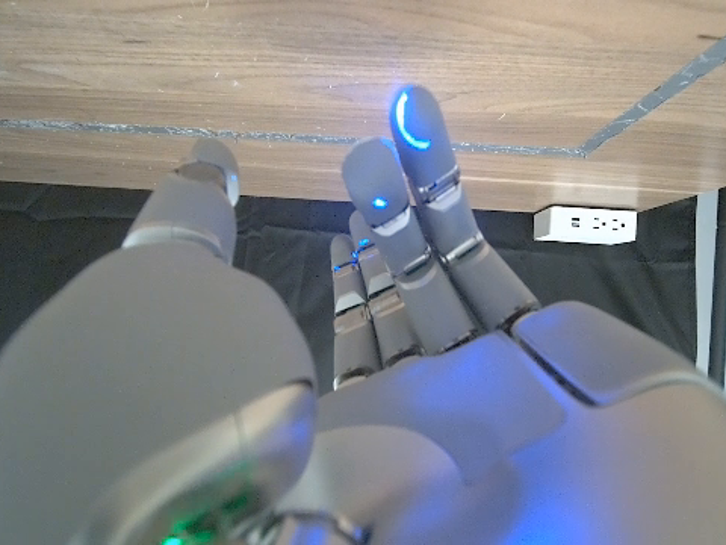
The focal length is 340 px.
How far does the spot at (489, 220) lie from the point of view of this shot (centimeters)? Maybe 58.4 cm.
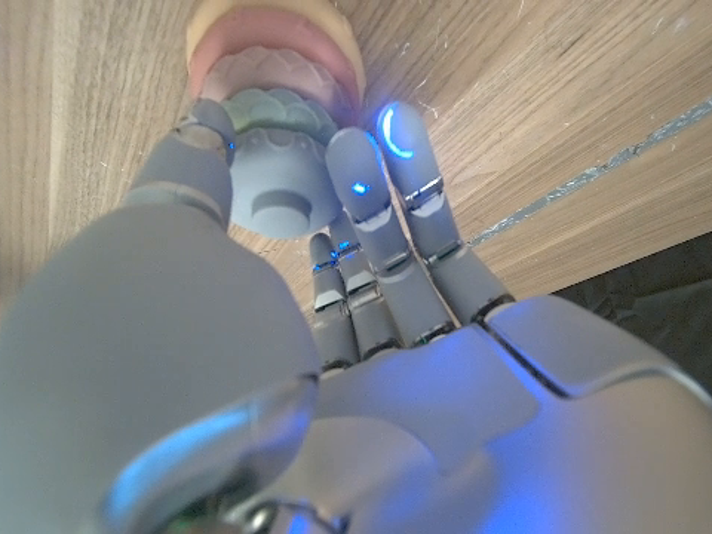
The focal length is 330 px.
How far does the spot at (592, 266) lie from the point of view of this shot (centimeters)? Maybe 44.7 cm.
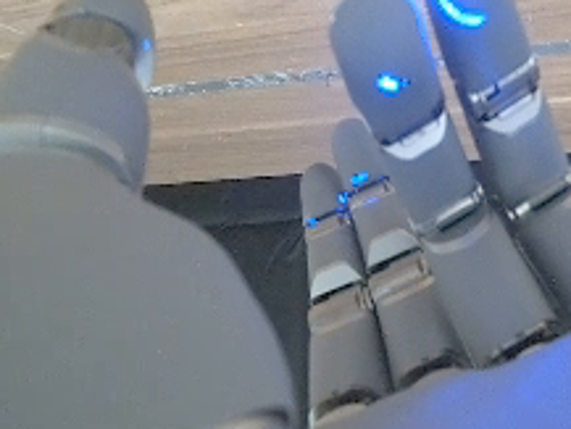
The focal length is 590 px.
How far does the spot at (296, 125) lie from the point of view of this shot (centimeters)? Maybe 51.2 cm.
